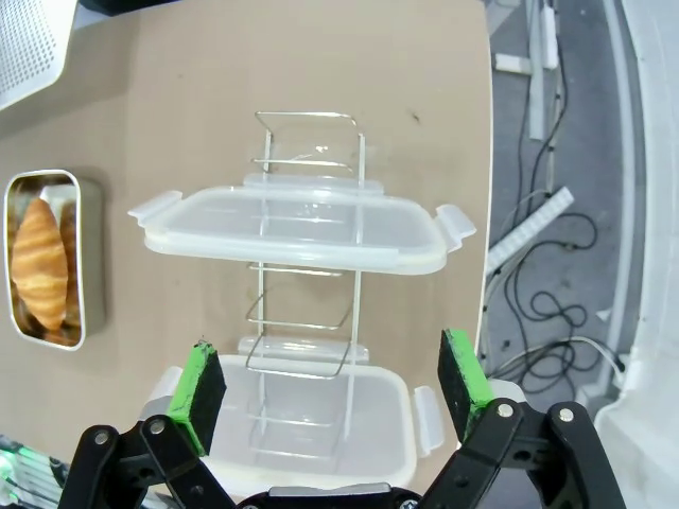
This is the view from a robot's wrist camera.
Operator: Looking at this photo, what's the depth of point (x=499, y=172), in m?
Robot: The depth is 1.343 meters.
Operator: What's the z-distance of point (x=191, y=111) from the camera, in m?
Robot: 0.351 meters, roughly.
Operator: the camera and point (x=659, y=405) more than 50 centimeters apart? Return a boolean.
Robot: true
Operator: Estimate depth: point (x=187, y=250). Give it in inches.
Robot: Maybe 8.6 inches.
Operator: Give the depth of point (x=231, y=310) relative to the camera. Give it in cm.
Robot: The depth is 36.9 centimeters.
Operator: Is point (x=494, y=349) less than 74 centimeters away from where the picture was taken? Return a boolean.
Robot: false
